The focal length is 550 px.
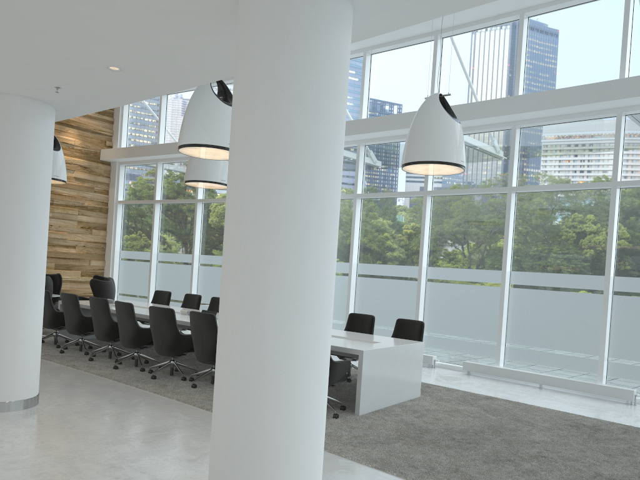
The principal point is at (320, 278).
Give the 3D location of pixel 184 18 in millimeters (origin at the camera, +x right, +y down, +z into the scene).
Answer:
(-846, -1618, 3449)

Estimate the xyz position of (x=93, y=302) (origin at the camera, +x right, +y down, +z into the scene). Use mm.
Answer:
(-3411, 358, 8346)

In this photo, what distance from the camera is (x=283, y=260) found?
114 inches

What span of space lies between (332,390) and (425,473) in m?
2.97

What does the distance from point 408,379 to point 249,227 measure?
466cm

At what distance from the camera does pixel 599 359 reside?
825cm

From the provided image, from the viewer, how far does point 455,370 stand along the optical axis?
9764 mm

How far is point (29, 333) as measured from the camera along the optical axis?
558cm

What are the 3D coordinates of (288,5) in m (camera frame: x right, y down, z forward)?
(-0.16, -1.41, 2.87)

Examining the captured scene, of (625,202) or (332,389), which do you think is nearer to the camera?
(332,389)

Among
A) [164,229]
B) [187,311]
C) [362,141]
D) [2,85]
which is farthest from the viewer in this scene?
[164,229]

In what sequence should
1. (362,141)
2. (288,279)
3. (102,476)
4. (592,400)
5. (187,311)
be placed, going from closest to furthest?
(288,279) → (102,476) → (592,400) → (187,311) → (362,141)

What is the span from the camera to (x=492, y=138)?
9639 millimetres

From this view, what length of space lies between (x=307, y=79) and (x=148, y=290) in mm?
12956

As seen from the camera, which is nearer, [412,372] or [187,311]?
[412,372]

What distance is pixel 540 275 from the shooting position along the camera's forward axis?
9.02 m

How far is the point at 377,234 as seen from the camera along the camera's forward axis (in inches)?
436

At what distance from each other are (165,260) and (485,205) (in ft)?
28.7

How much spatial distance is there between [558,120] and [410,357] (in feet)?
15.5

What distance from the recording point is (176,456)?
4521 mm

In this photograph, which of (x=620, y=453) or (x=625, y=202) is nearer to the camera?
(x=620, y=453)

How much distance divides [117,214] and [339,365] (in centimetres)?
1170

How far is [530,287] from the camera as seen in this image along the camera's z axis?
9.12m
